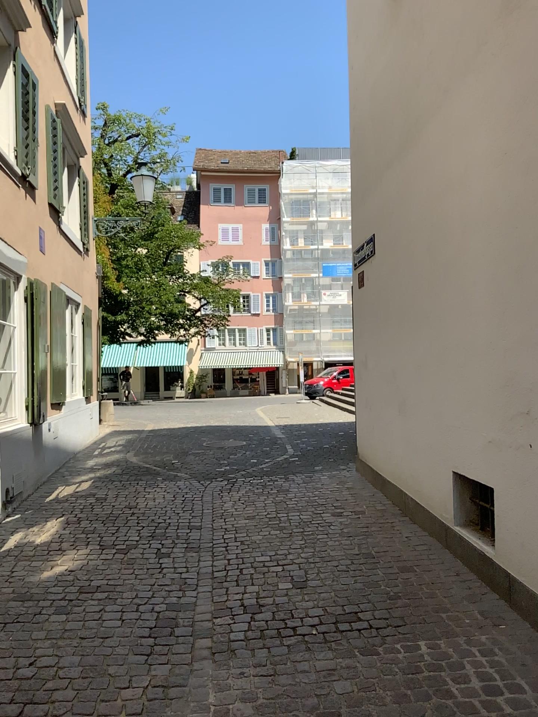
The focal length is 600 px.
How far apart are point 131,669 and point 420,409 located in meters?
2.84

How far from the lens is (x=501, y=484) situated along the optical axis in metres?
3.32

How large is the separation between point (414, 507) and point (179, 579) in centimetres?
210

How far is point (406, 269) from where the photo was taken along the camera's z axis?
4957 mm

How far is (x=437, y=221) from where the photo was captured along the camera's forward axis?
4.23 m

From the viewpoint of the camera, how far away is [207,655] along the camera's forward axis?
113 inches

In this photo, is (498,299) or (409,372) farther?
(409,372)

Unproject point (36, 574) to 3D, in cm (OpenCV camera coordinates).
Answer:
(-153, 143, 393)

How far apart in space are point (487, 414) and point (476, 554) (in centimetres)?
96

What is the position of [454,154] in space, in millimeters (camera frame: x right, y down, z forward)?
(1190, -1310, 3879)

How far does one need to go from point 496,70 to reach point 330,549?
3.22 meters

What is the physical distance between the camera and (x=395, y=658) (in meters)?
2.77

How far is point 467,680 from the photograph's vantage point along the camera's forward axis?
2570 mm

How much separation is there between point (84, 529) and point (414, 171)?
3937 millimetres

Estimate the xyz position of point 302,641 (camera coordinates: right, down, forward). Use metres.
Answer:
(0.16, 1.41, 2.97)

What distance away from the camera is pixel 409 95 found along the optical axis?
4723 mm

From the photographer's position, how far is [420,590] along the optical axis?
11.5 ft

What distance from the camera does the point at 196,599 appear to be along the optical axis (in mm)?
3518

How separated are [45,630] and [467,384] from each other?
282 centimetres
